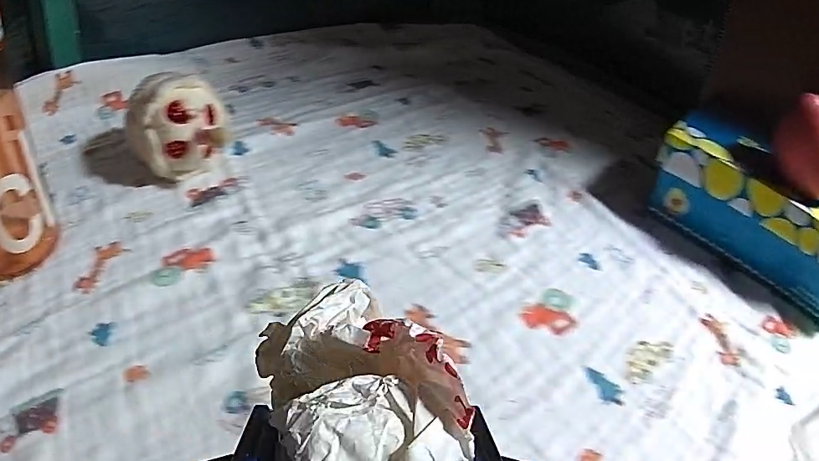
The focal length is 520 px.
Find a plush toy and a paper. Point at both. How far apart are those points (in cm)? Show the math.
Plush toy: at (175, 115), depth ≈ 35.9 cm
Paper: at (370, 414), depth ≈ 9.3 cm
Offset in the image plane ≈ 21.2 cm
Depth offset = 35.9 − 9.3 = 26.6 cm
Total distance = √(offset in the image plane² + depth offset²) = √(21.2² + 26.6²) = 34.0 cm
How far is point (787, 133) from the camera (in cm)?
28.9
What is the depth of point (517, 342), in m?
0.301
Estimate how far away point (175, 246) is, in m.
0.348
